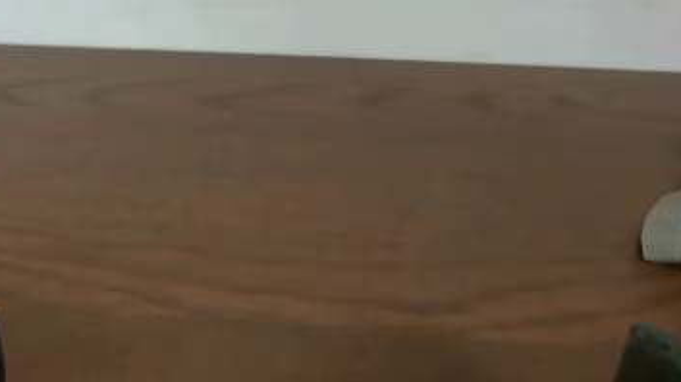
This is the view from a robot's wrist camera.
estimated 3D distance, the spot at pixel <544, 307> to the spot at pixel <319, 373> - 127 mm
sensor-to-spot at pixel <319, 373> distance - 302 mm
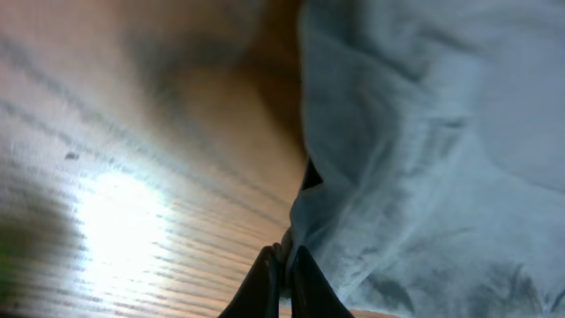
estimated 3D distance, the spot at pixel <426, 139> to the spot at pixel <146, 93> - 173 mm
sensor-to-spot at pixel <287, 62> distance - 158 mm
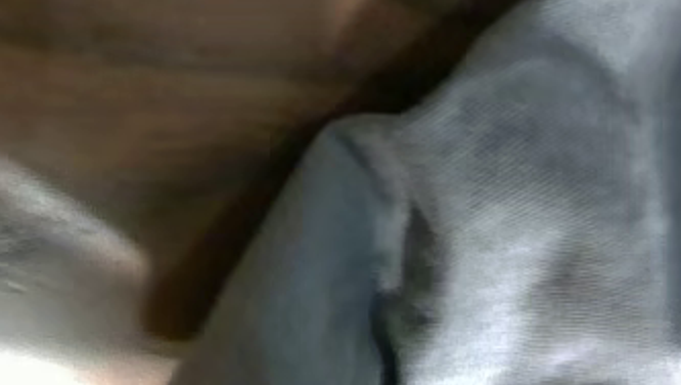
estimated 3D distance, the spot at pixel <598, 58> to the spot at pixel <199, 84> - 55 mm
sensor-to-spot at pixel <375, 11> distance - 76 mm
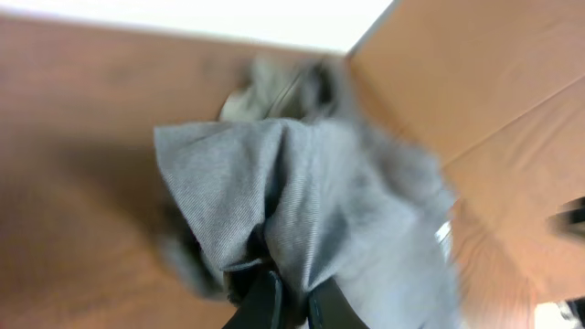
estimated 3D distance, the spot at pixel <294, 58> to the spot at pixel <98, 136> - 493 mm
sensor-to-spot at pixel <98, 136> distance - 315 mm
